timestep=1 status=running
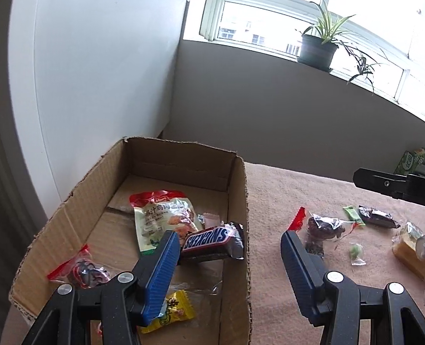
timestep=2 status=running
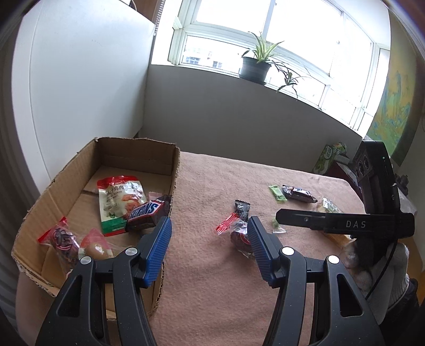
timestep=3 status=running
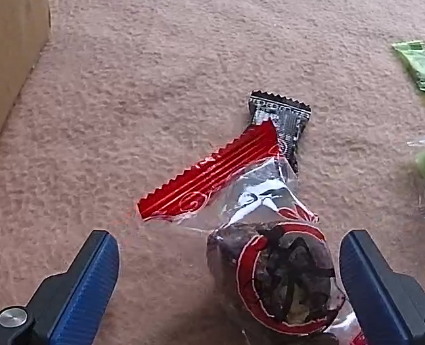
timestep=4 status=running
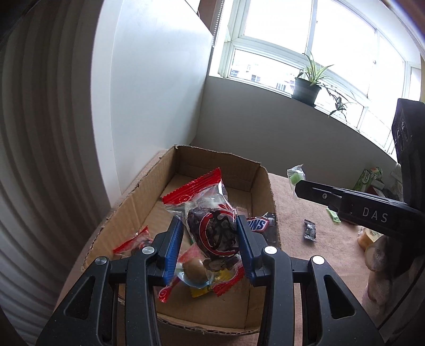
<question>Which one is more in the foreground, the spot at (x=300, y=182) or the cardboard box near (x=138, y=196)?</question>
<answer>The spot at (x=300, y=182).</answer>
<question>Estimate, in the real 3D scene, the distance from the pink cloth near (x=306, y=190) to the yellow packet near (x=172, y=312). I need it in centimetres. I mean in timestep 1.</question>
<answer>About 29.3 centimeters.</answer>
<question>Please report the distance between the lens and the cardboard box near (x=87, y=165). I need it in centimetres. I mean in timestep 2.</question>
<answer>About 22.5 centimeters.</answer>
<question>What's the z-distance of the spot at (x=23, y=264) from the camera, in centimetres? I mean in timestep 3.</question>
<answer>About 12.8 centimeters.</answer>
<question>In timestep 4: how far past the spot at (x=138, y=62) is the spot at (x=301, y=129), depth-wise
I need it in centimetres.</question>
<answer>About 51.8 centimeters.</answer>
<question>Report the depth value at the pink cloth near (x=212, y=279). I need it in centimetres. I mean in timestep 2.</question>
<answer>About 16.4 centimeters.</answer>
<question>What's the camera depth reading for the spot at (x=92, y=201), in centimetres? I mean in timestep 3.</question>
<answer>About 14.7 centimeters.</answer>
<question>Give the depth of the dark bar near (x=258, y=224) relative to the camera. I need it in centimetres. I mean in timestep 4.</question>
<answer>About 17.3 centimeters.</answer>
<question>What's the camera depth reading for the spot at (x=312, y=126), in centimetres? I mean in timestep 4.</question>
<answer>About 68.8 centimeters.</answer>
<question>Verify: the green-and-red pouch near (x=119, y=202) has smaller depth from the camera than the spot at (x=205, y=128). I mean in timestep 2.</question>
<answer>Yes.</answer>
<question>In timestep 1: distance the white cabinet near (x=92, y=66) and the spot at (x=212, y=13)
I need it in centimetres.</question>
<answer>About 126.4 centimeters.</answer>
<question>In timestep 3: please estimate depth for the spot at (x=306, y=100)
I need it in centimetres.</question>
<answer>About 18.7 centimeters.</answer>
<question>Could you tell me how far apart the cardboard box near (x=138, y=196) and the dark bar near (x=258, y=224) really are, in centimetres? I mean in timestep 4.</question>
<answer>About 14.7 centimeters.</answer>
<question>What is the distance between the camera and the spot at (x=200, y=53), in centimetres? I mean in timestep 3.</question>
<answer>About 19.9 centimeters.</answer>
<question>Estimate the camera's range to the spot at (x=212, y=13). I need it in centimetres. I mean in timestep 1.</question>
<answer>About 115.4 centimeters.</answer>
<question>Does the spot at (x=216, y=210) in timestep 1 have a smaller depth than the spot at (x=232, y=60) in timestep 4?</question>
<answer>Yes.</answer>
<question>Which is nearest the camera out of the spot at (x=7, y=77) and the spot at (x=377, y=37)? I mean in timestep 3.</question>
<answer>The spot at (x=7, y=77).</answer>
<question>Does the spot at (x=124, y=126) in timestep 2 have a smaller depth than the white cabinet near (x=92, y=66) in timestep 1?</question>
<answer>No.</answer>
